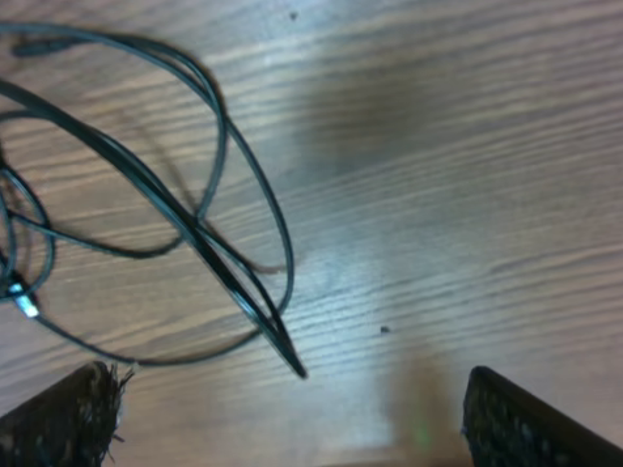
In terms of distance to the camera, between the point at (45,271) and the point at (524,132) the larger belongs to the point at (45,271).
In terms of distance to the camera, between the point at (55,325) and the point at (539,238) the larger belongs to the point at (55,325).
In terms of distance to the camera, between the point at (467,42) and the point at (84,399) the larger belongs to the point at (467,42).
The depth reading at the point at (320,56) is 0.226 m.
